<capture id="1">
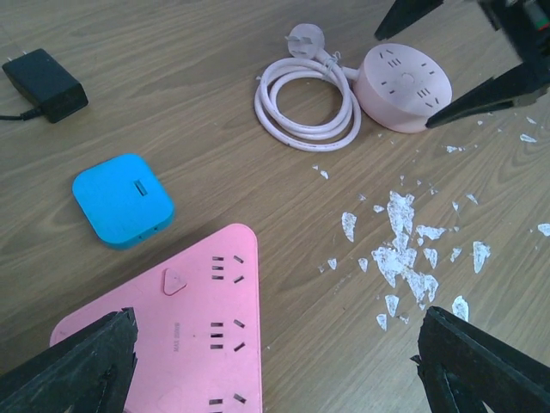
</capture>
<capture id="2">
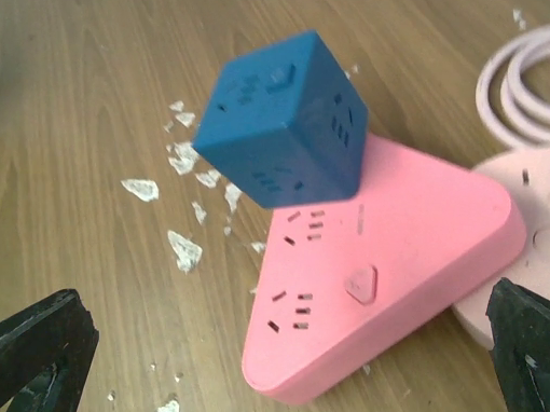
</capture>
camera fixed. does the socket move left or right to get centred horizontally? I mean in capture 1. right
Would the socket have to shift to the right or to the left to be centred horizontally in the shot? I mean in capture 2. left
